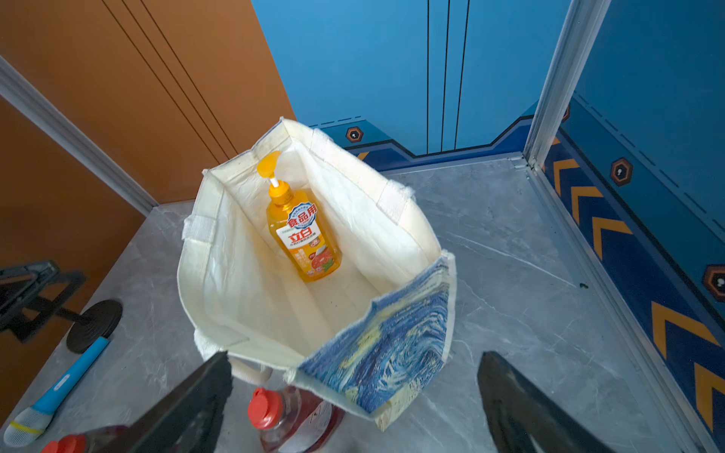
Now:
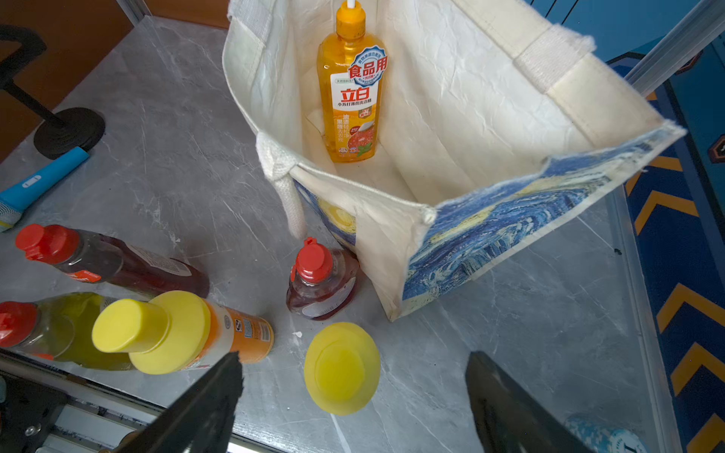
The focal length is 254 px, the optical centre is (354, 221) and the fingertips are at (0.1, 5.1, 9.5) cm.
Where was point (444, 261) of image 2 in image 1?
[376, 371]
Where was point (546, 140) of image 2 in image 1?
[410, 257]
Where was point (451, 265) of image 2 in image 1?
[393, 368]
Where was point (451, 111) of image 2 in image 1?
[360, 238]
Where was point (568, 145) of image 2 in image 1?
[421, 260]
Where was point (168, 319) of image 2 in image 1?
out of view
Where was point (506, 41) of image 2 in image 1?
[369, 192]
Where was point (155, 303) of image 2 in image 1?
out of view
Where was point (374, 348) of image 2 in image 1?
out of view
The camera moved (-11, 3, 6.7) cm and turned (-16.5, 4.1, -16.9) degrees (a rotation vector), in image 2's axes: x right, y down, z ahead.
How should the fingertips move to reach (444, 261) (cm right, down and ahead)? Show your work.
Same point in image 1: (376, 371)
Lens distortion: small
With the camera's turn undone = (376, 371) rotated by (16.5, -4.1, 16.9) degrees = (327, 283)
Disparity in x = 327 − 444 = -117 px
Pixels from centre = 327 − 354 = -27 px
Depth = (focal length × move right − pixels from centre × move ahead) / disparity = (254 × (-11) − (-27) × 6.7) / (-117) = (-2794 − (-180.9)) / (-117) = -2613.1 / (-117) = 22.3 cm
Right of the camera ≈ 7.9 cm
Down from the camera ≈ 3.2 cm
From the fingertips = (right, down, depth) − fingertips = (7.9, 3.2, 22.3) − (0.1, 5.1, 9.5) = (7.8, -1.9, 12.8) cm
Between the fingers? no
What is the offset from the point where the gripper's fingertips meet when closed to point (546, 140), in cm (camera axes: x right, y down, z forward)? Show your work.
Same point in image 1: (410, 257)
Lens distortion: small
With the camera's turn undone = (410, 257) rotated by (16.5, -4.1, 16.9) degrees = (389, 196)
Disparity in x = 389 − 546 = -157 px
Pixels from centre = 389 − 354 = 35 px
Depth = (focal length × move right − pixels from centre × move ahead) / disparity = (254 × (-11) − 35 × 6.7) / (-157) = (-2794 − 234.5) / (-157) = -3028.5 / (-157) = 19.3 cm
Right of the camera ≈ 14.7 cm
Down from the camera ≈ -5.7 cm
From the fingertips = (right, down, depth) − fingertips = (14.7, -5.7, 19.3) − (0.1, 5.1, 9.5) = (14.6, -10.8, 9.8) cm
Between the fingers? no
